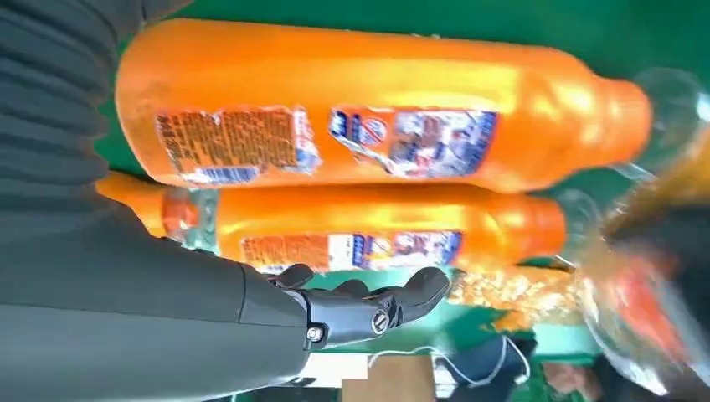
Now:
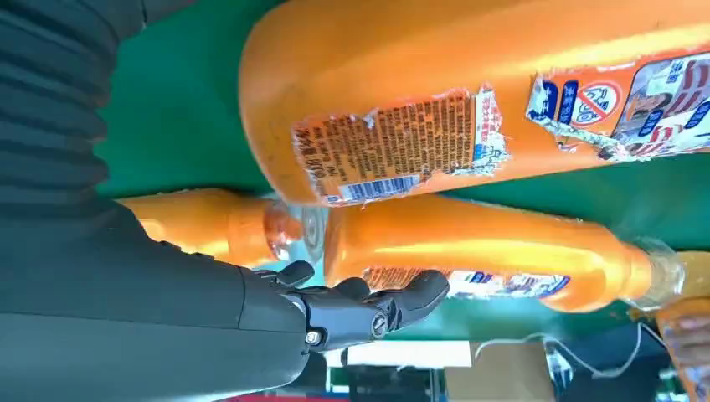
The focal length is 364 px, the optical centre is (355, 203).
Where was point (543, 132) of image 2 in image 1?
[343, 147]
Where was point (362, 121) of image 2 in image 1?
[211, 118]
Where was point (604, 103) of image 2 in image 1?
[380, 133]
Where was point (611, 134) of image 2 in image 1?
[388, 155]
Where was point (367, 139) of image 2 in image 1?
[215, 132]
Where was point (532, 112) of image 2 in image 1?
[332, 131]
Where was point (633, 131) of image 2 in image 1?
[402, 156]
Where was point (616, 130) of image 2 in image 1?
[390, 153]
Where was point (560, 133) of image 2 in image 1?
[354, 149]
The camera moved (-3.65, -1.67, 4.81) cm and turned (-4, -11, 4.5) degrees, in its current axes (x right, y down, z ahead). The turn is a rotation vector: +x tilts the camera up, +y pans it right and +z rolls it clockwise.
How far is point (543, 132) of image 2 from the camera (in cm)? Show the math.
In image 1: (343, 147)
Lens distortion: small
Corrected for the turn = (343, 147) rotated by (4, 11, -4.5) degrees = (408, 118)
Shift in x = 408 - 543 = -135 px
Pixels from centre = 408 - 355 = 53 px
Depth = (focal length × move right - pixels from centre × move ahead) / shift = (364 × (-3.65) - 53 × 4.81) / (-135) = (-1328.6 - 254.93) / (-135) = -1583.53 / (-135) = 11.7 cm
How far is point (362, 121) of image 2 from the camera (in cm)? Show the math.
In image 1: (211, 118)
Lens distortion: small
Corrected for the turn = (211, 118) rotated by (4, 11, -4.5) degrees = (278, 105)
Shift in x = 278 - 362 = -84 px
Pixels from centre = 278 - 355 = -77 px
Depth = (focal length × move right - pixels from centre × move ahead) / shift = (364 × (-3.65) - (-77) × 4.81) / (-84) = (-1328.6 - (-370.37)) / (-84) = -958.23 / (-84) = 11.4 cm
